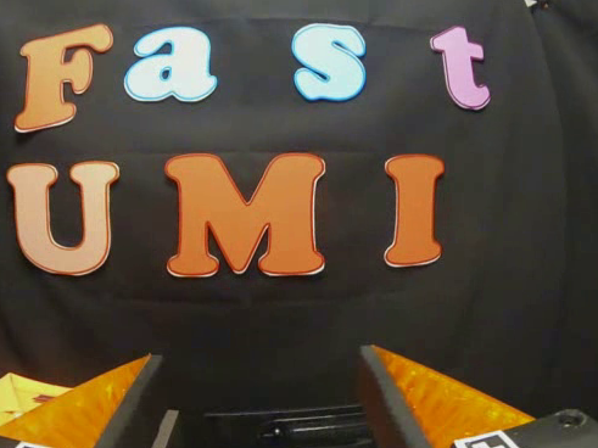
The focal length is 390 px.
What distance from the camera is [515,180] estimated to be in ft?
3.433

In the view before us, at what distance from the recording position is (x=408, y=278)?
1.011m

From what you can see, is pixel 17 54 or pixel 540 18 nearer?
pixel 17 54

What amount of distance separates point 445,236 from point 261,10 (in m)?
0.881

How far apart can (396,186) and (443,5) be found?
2.366 feet

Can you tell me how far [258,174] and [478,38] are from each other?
2.867ft

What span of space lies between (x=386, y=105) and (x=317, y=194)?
33.5 cm

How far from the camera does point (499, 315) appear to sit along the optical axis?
3.455 ft

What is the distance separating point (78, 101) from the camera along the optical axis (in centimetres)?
87.3

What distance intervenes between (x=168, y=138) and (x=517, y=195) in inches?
39.37

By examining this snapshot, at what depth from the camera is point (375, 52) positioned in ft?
3.214

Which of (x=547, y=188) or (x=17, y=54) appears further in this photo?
(x=547, y=188)

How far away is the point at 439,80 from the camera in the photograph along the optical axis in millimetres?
1006

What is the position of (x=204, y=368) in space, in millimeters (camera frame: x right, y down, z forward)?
(-234, 434, 932)

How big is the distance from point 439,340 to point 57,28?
152.9 cm

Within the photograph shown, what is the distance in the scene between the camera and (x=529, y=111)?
41.33 inches

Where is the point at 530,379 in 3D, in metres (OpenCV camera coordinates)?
(0.820, 0.641, 1.087)

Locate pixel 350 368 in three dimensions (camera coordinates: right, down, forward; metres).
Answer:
(0.145, 0.449, 0.991)

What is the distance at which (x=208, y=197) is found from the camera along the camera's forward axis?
0.915 metres

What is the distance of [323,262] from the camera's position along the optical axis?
971 millimetres
